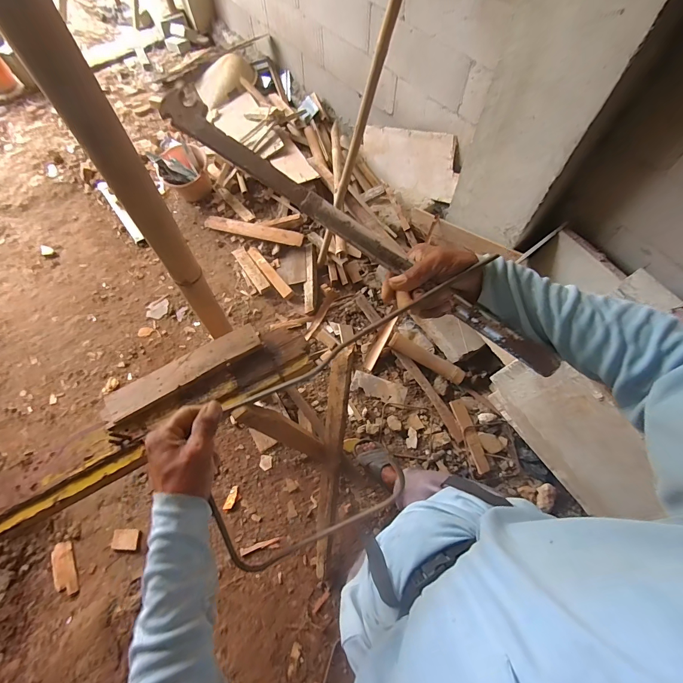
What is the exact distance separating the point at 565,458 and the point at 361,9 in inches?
83.83

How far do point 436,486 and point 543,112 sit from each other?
113.0 cm

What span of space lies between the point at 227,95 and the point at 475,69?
1.656m

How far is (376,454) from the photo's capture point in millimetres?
1361

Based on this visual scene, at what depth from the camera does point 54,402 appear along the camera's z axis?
4.968 ft

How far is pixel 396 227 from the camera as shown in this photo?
1683 millimetres

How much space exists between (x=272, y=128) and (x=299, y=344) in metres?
1.687

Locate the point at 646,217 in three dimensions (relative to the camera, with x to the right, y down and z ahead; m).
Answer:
(1.016, -0.413, 1.153)

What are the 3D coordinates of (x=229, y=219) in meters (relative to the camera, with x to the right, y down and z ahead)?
(-0.608, -0.664, 1.891)

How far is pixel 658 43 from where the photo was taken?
92.8 centimetres

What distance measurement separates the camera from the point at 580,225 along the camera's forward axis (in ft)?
4.299

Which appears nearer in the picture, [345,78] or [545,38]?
[545,38]

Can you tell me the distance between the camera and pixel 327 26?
1809 millimetres

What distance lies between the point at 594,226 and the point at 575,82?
1.736 ft

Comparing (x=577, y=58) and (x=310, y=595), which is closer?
(x=577, y=58)

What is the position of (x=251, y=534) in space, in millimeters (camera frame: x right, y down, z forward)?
(-336, 720, 1295)

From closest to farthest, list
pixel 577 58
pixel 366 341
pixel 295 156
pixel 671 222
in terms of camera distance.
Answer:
1. pixel 577 58
2. pixel 671 222
3. pixel 366 341
4. pixel 295 156

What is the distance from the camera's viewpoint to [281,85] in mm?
2329

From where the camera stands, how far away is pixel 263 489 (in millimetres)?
1381

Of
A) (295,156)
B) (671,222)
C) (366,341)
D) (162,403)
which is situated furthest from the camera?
(295,156)

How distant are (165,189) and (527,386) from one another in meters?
2.172

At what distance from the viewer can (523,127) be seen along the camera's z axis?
112.4cm

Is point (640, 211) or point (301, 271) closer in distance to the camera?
point (640, 211)
